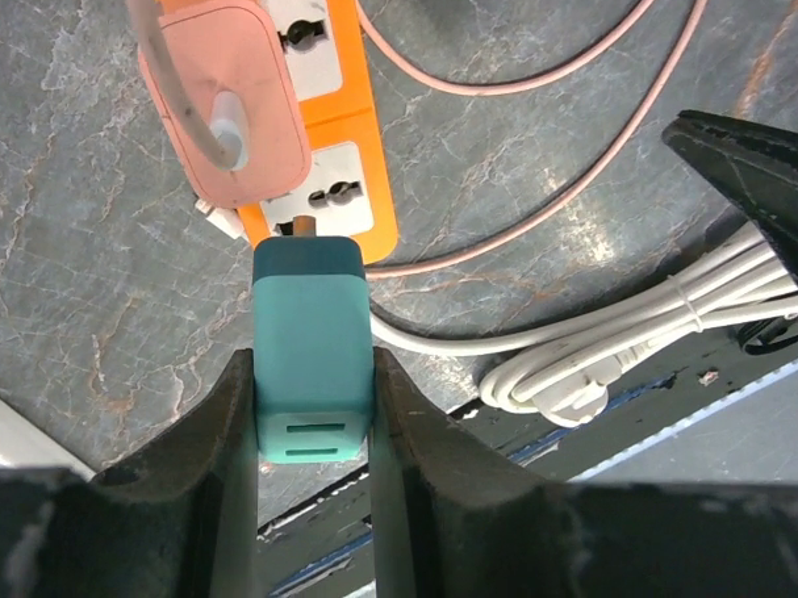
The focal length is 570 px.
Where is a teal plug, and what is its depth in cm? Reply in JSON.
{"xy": [313, 321], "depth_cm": 12.6}
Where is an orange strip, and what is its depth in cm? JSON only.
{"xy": [338, 201], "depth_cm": 18.3}
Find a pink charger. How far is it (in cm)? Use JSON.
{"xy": [222, 97], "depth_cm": 11.0}
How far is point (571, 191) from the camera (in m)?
0.229
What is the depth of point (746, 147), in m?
0.106
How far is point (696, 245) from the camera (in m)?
0.264
